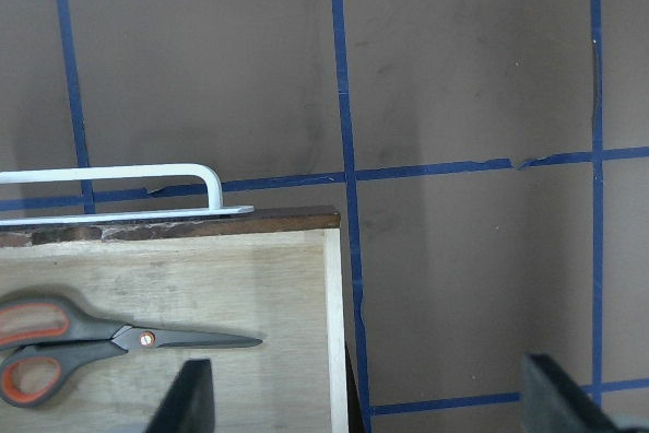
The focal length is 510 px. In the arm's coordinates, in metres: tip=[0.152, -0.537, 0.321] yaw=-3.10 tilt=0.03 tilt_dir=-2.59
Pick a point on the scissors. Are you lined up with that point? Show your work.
Scissors: pixel (55, 336)
Where the gripper would land: (337, 254)
Offset right in the image ≈ -0.197 m
Offset up in the image ≈ -0.061 m
Image right, in the arm's axes = (cos(yaw), sin(yaw)) = (cos(-3.10), sin(-3.10)) = (-0.999, -0.042)
Image up, in the arm's axes = (-sin(yaw), cos(yaw)) = (0.042, -0.999)
Move = offset right × image right + offset up × image up = -0.197 × (-0.999, -0.042) + (-0.061) × (0.042, -0.999) = (0.194, 0.069) m
New position = tip + move = (0.152, -0.537) + (0.194, 0.069) = (0.346, -0.468) m
Distance to move = √(0.194² + 0.069²) = 0.206 m
Lined up (within 0.02 m)? 0.206 ≥ 0.02, so no
